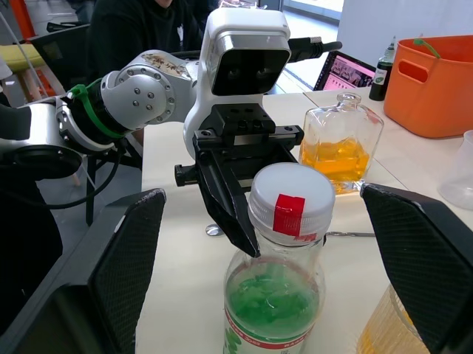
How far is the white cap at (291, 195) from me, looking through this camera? 111 millimeters
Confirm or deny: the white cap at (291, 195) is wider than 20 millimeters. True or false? true
